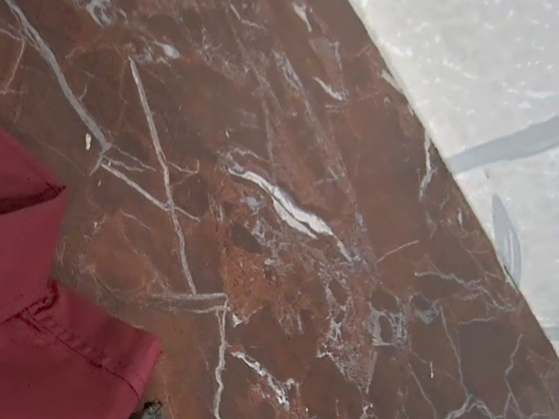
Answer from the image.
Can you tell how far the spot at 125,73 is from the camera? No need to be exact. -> 0.30 m.
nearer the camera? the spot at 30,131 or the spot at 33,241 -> The spot at 33,241.
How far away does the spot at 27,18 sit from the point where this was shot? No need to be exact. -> 0.26 m.
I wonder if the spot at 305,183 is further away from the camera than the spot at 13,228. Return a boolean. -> True
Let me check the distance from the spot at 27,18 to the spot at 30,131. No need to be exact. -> 0.06 m.
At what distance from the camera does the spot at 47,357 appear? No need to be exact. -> 0.19 m.
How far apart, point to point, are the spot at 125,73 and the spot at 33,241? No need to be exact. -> 0.14 m.
